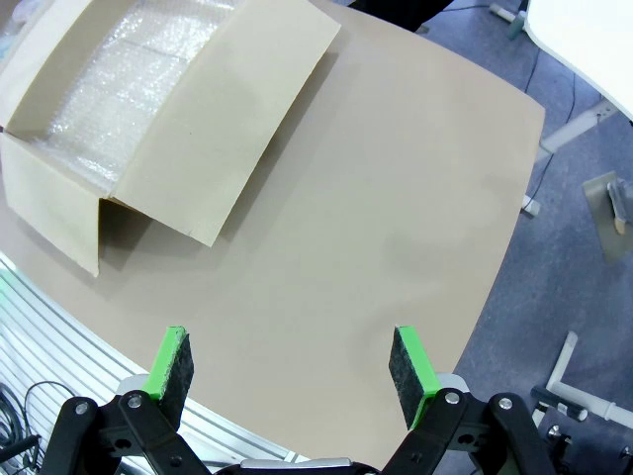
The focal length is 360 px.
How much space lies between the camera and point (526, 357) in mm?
1247

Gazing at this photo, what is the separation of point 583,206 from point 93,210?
1760mm

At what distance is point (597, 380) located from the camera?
1220 millimetres

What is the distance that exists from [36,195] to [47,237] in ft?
0.192

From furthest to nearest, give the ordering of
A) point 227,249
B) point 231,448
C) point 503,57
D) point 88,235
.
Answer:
point 503,57, point 231,448, point 227,249, point 88,235

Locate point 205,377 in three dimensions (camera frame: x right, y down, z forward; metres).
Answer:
(-0.141, 0.168, 0.417)

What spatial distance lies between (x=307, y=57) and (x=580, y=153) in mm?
1581

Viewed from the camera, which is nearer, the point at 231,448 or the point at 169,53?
the point at 169,53

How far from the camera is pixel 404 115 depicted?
445 millimetres

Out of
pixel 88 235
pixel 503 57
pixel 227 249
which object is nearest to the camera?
pixel 88 235

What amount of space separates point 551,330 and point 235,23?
1540 millimetres

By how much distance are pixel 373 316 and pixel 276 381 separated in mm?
143

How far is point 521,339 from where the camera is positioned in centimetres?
125.6

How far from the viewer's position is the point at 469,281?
422 mm

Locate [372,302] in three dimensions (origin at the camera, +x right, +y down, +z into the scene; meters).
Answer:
(0.066, 0.069, 0.422)

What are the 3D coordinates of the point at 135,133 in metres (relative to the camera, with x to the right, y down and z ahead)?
(-0.256, -0.156, 0.442)

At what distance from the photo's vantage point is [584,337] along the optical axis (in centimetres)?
124.7

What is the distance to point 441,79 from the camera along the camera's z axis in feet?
1.480

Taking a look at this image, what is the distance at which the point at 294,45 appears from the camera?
1.289 feet

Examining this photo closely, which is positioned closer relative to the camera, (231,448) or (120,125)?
(120,125)

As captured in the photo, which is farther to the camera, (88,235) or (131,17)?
(131,17)

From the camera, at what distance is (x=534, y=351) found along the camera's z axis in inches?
49.17

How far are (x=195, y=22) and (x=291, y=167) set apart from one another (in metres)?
0.282
